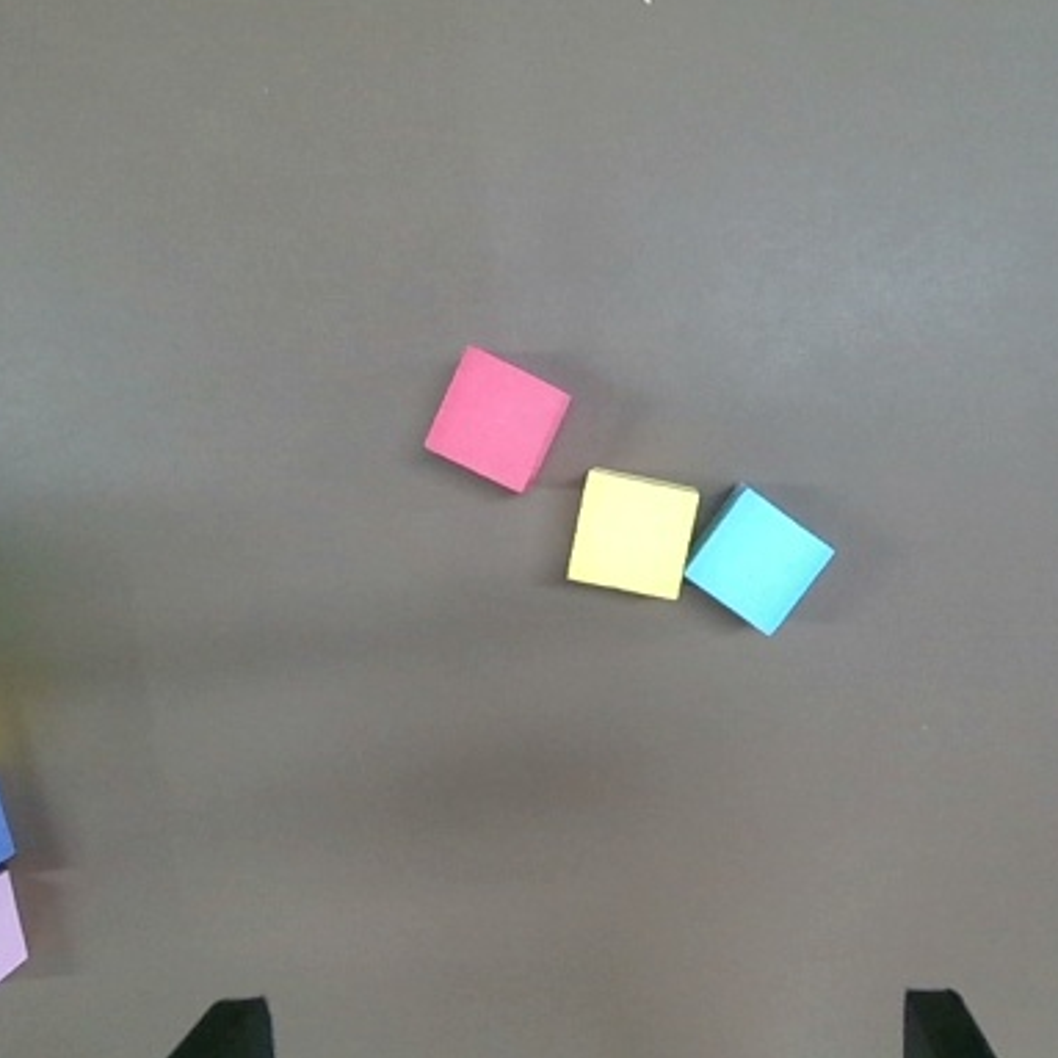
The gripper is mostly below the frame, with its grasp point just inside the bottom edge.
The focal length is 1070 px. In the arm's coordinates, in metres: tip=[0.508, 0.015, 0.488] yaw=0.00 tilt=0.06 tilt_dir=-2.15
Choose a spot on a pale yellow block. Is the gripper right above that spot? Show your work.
Pale yellow block: pixel (633, 529)
Spot straight below the gripper: (661, 599)
Error right in the picture ≈ -0.014 m
Error up in the picture ≈ 0.039 m
Picture right, in the arm's axes = (cos(yaw), sin(yaw)) = (cos(0.00), sin(0.00)) = (1.000, 0.000)
Picture up, in the arm's axes = (-sin(yaw), cos(yaw)) = (0.000, 1.000)
Move = error right · picture right + error up · picture up = -0.014 · (1.000, 0.000) + 0.039 · (0.000, 1.000) = (-0.014, 0.039) m
Goal = tip + move = (0.508, 0.015) + (-0.014, 0.039) = (0.494, 0.054) m
Length of the move = √((-0.014)² + 0.039²) = 0.041 m
Lined up (within 0.02 m)? 0.041 ≥ 0.02, so no
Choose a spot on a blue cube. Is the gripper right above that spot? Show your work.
Blue cube: pixel (755, 562)
Spot straight below the gripper: (661, 599)
Error right in the picture ≈ 0.052 m
Error up in the picture ≈ 0.020 m
Picture right, in the arm's axes = (cos(yaw), sin(yaw)) = (cos(0.00), sin(0.00)) = (1.000, 0.000)
Picture up, in the arm's axes = (-sin(yaw), cos(yaw)) = (0.000, 1.000)
Move = error right · picture right + error up · picture up = 0.052 · (1.000, 0.000) + 0.020 · (0.000, 1.000) = (0.052, 0.020) m
Goal = tip + move = (0.508, 0.015) + (0.052, 0.020) = (0.560, 0.035) m
Length of the move = √(0.052² + 0.020²) = 0.056 m
Lined up (within 0.02 m)? 0.056 ≥ 0.02, so no
